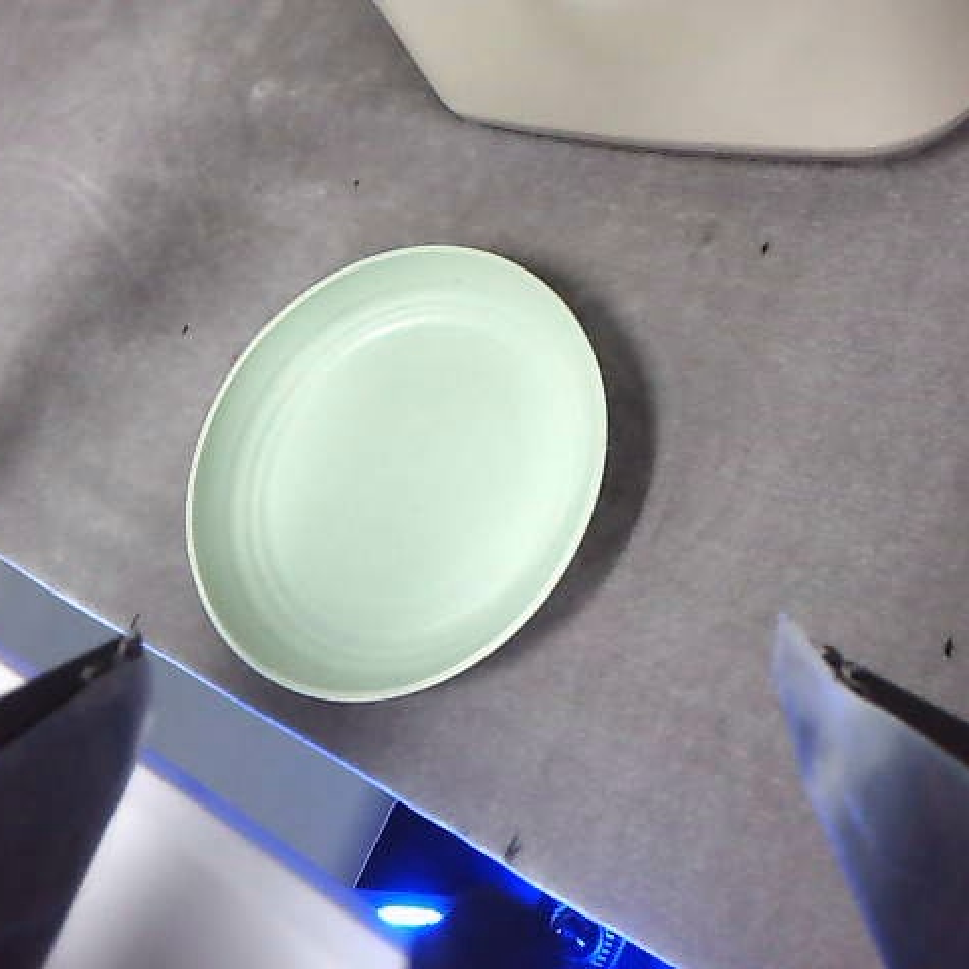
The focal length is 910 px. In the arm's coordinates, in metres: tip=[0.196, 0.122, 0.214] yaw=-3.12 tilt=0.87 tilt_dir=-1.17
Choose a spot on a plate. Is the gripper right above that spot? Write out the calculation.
Plate: at (396, 473)
Where the gripper would land: (711, 793)
Offset right in the image ≈ -0.120 m
Offset up in the image ≈ 0.135 m
Image right, in the arm's axes = (cos(yaw), sin(yaw)) = (cos(-3.12), sin(-3.12)) = (-1.000, -0.022)
Image up, in the arm's axes = (-sin(yaw), cos(yaw)) = (0.022, -1.000)
Move = offset right · image right + offset up · image up = -0.120 · (-1.000, -0.022) + 0.135 · (0.022, -1.000) = (0.123, -0.132) m
Goal = tip + move = (0.196, 0.122) + (0.123, -0.132) = (0.319, -0.010) m
Length of the move = √(0.123² + (-0.132)²) = 0.180 m
Lined up (within 0.02 m)? 0.180 ≥ 0.02, so no
